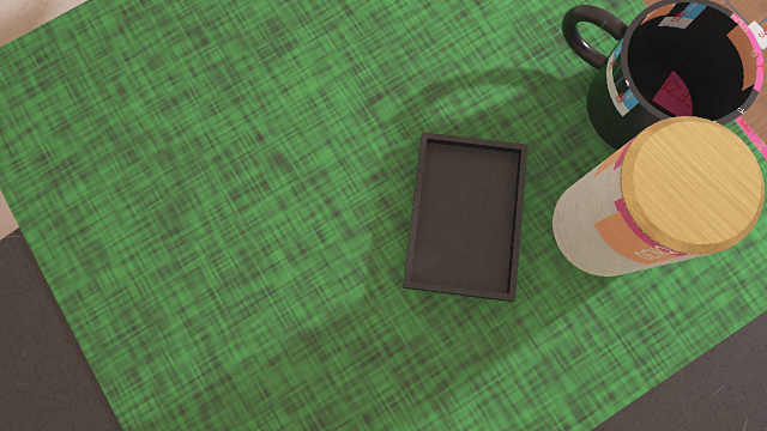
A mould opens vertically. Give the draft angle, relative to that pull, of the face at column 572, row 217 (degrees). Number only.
0
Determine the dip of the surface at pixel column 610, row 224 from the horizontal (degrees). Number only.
90
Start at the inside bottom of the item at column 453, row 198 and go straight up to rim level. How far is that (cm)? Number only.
0.8
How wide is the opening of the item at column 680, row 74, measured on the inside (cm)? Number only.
7.4
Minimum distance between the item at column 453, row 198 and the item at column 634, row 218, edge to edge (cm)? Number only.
2.1
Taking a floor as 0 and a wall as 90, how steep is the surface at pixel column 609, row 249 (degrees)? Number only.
90
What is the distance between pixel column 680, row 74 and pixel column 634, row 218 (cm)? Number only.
19.0
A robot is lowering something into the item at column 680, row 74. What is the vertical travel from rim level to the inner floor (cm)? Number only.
6.6
